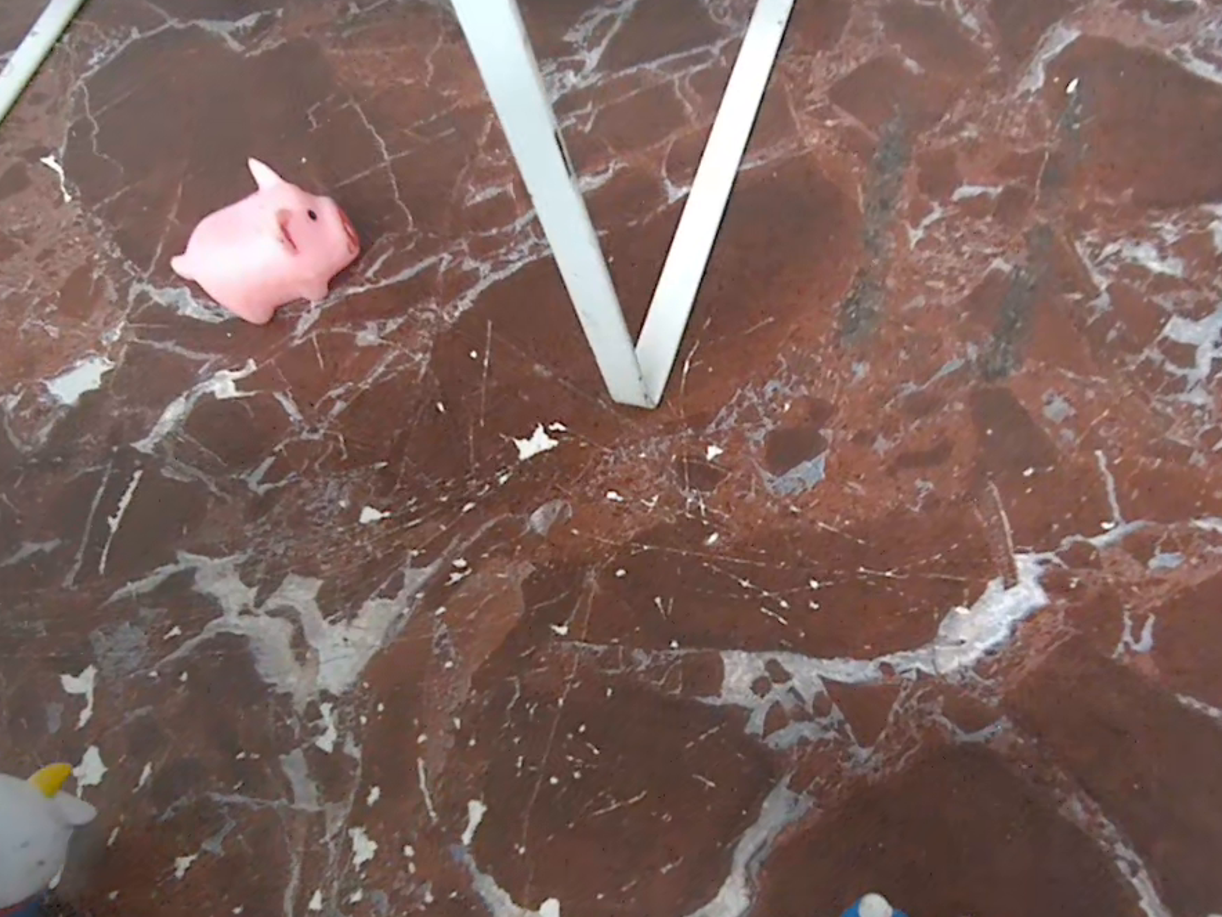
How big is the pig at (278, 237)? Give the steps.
Actual span ≈ 4.3 cm
Opposite edges: (222, 306), (314, 194)
Span in pixels = √((314 - 222)² + (306 - 194)²) = 145 px
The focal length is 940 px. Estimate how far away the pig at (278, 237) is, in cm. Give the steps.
Depth = focal length · actual span / span in pixels = 940 · 4.3 / 145 = 27.9 cm
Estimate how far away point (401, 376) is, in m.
0.283
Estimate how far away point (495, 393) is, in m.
0.276
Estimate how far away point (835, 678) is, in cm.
23.1
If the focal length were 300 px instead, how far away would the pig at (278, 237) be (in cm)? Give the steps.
Depth = focal length · actual span / span in pixels = 300 · 4.3 / 145 = 8.9 cm
